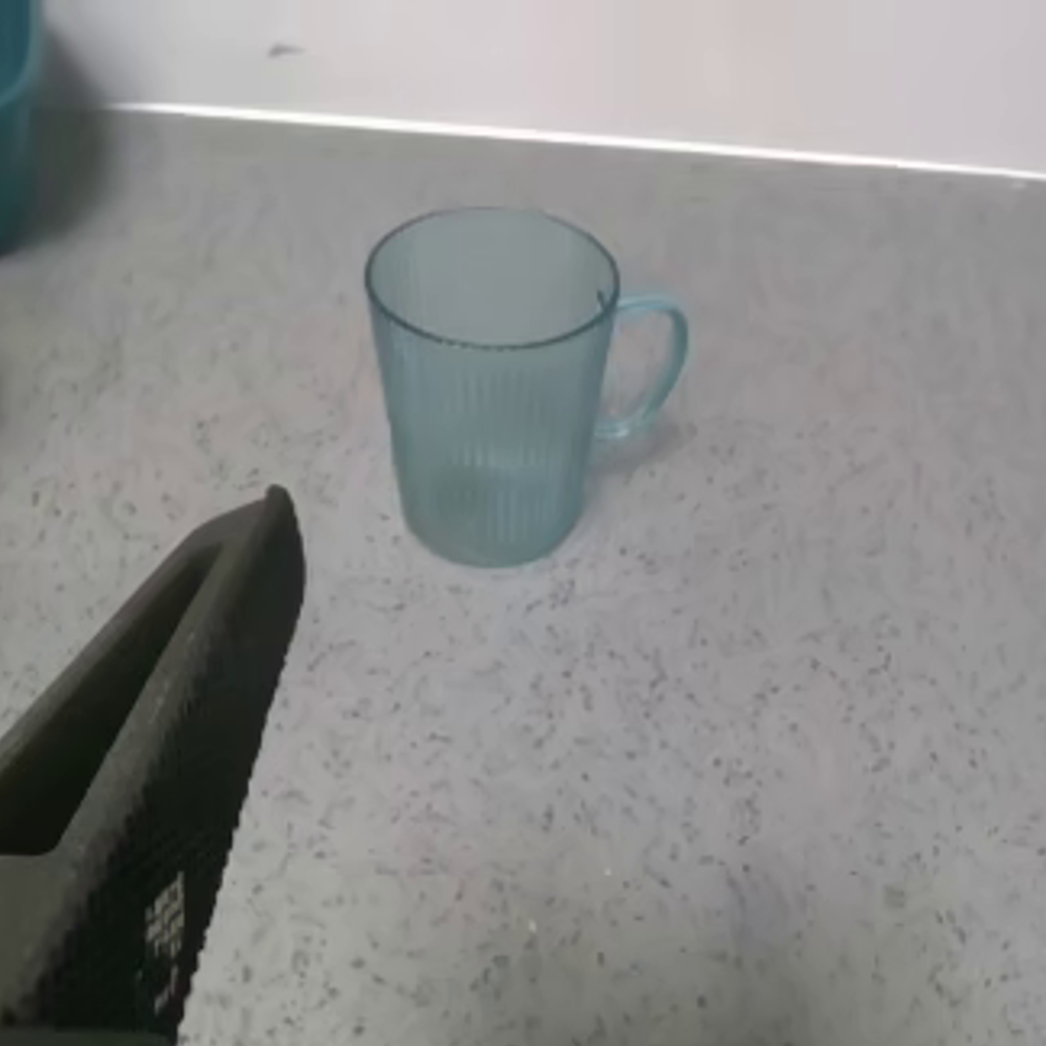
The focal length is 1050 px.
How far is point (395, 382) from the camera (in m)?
0.345
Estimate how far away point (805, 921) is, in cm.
32.1
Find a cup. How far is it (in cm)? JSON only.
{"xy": [502, 382], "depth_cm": 33.1}
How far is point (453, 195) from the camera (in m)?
0.590
